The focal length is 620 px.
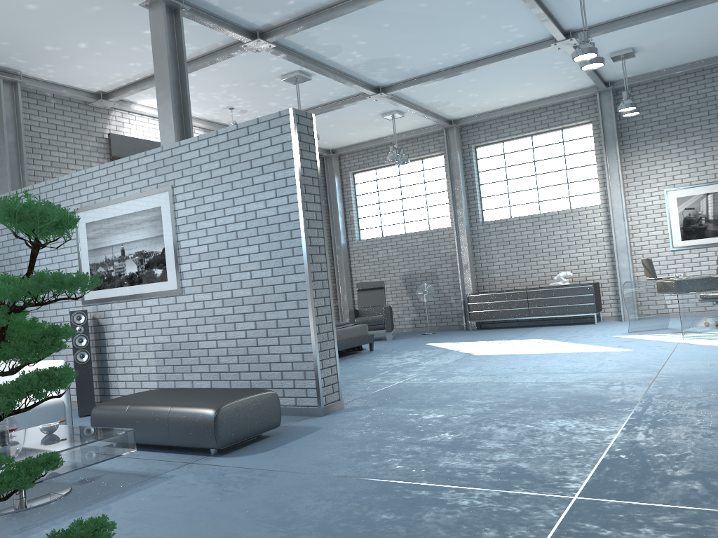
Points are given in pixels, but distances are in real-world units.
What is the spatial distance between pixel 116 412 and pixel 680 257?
9054 mm

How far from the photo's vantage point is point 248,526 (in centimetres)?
272

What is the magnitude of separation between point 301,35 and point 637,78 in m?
6.00

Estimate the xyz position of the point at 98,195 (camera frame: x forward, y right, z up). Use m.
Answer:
(6.36, -2.66, 0.75)

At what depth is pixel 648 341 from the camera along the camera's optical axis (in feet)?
24.7

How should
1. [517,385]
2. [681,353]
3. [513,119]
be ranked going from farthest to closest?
1. [513,119]
2. [681,353]
3. [517,385]

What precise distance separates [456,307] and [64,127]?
7473mm

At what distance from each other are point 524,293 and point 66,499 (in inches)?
347

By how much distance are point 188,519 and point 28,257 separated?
526 centimetres

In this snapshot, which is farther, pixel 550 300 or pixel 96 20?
pixel 550 300

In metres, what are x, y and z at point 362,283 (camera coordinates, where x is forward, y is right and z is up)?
(11.97, 0.06, -0.28)

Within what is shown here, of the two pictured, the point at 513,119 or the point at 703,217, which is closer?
the point at 703,217

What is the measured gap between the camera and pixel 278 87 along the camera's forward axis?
9028 mm

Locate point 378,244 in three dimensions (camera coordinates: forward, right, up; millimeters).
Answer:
(13045, 405, 522)

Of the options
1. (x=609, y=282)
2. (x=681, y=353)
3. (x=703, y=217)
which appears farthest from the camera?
(x=609, y=282)

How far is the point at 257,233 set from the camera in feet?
17.3

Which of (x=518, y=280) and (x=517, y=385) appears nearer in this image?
(x=517, y=385)

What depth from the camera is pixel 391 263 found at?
12.9m

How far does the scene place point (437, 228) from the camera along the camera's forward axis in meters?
12.6

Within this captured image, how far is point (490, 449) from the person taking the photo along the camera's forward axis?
140 inches

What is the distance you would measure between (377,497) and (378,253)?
33.5ft

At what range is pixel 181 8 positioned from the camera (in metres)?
6.04

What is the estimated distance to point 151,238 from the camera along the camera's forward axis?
5.94m
